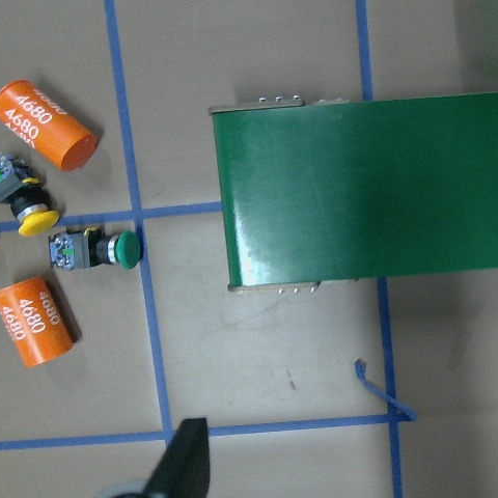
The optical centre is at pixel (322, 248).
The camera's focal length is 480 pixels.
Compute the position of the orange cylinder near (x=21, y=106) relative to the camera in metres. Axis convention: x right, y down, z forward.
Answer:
(-0.269, -0.127, 0.428)
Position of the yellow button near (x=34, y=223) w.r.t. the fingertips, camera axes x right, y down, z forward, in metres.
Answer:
(-0.283, -0.082, 0.292)
